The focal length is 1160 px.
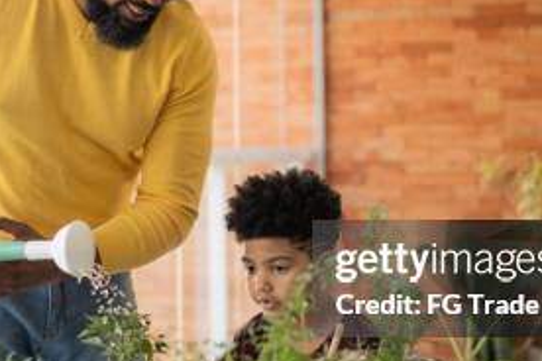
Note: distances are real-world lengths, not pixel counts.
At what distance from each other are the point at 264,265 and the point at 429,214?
10.3 ft

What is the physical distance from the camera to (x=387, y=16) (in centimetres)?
534

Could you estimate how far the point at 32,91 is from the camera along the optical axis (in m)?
1.80

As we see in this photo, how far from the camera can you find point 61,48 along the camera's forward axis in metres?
1.84

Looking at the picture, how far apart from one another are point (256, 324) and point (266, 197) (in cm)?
34

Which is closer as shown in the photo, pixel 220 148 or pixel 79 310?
pixel 79 310

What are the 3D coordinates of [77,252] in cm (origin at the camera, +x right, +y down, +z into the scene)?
(-22, 8, 129)

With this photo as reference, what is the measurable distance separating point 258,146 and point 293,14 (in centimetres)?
66

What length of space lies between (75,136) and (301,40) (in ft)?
11.9

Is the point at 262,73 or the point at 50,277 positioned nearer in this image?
the point at 50,277

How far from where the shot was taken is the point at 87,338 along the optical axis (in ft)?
5.19

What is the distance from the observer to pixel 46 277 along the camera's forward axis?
5.36 feet

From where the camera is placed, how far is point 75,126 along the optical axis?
1851 millimetres

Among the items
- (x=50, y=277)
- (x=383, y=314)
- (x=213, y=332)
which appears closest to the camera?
(x=383, y=314)

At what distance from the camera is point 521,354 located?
4.84 meters

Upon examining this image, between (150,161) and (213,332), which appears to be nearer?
(150,161)

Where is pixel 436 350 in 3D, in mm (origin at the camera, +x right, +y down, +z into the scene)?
(704, 722, 4999)

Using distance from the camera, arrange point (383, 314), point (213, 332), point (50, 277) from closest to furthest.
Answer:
1. point (383, 314)
2. point (50, 277)
3. point (213, 332)

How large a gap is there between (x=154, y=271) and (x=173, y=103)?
2598 millimetres

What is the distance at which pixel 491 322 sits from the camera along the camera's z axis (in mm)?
3295

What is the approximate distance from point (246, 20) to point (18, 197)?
3470mm

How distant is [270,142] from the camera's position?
206 inches

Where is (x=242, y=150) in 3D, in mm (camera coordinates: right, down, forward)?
(-123, -131, 4972)
